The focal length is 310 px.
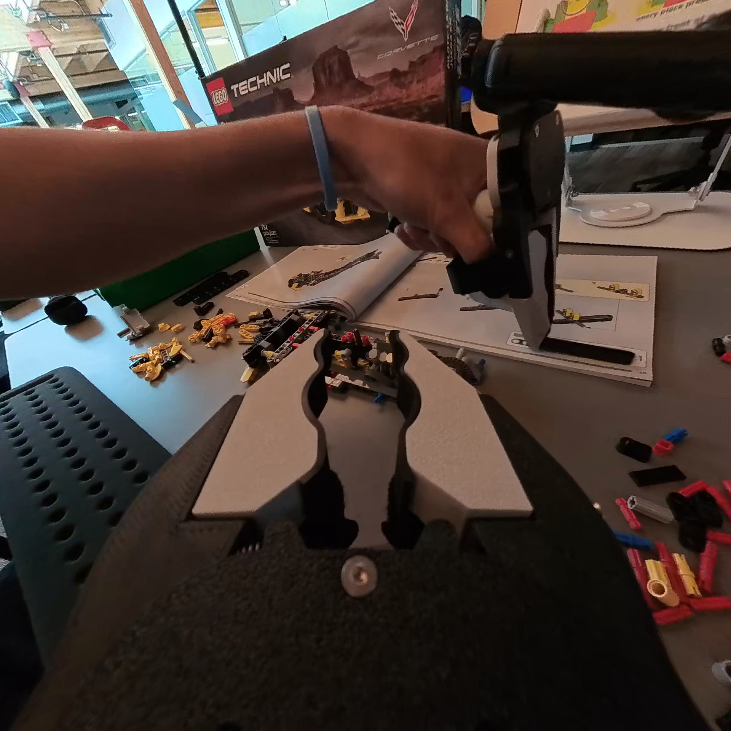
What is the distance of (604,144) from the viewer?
2828mm

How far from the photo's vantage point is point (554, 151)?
0.188 metres

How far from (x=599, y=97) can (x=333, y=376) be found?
0.242 metres

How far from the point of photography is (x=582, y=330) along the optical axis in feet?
0.874

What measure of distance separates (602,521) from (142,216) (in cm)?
25.7

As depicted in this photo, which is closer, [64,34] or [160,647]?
[160,647]

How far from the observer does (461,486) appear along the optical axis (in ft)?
0.223

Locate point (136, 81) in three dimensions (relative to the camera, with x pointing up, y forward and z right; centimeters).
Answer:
(426.8, 460.6, -344.5)

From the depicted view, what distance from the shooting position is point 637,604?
50 millimetres

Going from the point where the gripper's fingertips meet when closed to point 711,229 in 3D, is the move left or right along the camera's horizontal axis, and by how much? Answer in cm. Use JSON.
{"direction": "right", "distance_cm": 37.7}

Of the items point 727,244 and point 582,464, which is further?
point 727,244

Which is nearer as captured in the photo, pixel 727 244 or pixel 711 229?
pixel 727 244

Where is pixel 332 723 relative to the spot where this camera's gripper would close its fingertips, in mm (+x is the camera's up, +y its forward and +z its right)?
(-58, -116, -3)

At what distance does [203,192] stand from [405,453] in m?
0.209

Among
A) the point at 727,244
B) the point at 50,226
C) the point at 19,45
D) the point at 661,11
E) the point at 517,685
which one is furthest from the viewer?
the point at 19,45

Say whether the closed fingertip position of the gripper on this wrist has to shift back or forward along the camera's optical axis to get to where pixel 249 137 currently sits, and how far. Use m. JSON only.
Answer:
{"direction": "forward", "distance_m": 0.037}

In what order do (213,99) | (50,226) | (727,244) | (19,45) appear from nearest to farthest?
(50,226) < (727,244) < (213,99) < (19,45)

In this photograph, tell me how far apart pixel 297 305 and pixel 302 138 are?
0.221 metres

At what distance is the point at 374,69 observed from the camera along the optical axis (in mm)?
366

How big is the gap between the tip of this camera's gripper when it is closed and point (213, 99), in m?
0.573

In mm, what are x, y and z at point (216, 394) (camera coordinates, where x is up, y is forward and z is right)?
(-30, 315, -153)

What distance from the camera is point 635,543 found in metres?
0.150

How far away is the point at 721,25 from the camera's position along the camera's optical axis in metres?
0.121

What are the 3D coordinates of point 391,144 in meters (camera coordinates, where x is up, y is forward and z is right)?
(0.140, 0.194, 0.016)

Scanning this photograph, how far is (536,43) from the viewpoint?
0.146 m

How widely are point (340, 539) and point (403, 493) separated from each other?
0.133m

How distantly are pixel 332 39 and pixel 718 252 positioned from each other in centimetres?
48.3
